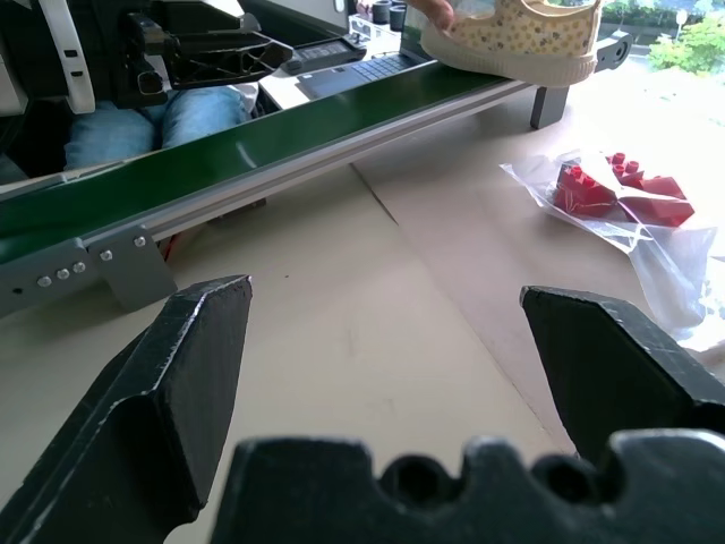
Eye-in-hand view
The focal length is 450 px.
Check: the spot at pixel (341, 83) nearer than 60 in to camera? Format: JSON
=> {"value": true}
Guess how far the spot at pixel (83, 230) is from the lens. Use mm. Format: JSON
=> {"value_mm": 294}
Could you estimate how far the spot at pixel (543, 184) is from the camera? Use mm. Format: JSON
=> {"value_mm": 391}
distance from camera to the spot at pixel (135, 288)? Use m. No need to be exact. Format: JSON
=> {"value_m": 0.31}
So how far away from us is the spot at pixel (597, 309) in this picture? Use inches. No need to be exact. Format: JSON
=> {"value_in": 3}
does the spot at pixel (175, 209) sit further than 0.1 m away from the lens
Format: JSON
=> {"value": true}
